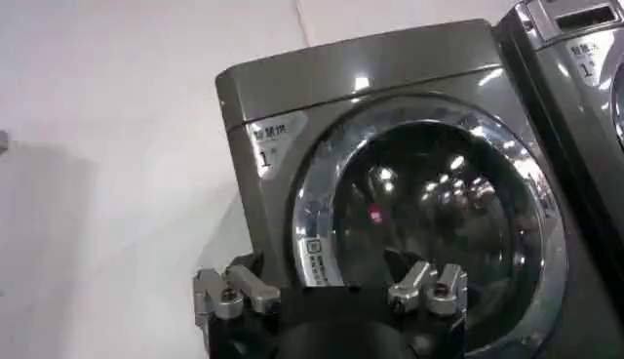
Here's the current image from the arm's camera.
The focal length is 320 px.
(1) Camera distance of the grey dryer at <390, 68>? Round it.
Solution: About 0.71 m.
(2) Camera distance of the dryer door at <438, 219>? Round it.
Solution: About 0.70 m.
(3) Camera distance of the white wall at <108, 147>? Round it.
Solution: About 1.40 m.
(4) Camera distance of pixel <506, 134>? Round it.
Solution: About 0.68 m.
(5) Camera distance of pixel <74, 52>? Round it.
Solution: About 1.50 m.
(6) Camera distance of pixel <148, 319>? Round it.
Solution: About 1.25 m.
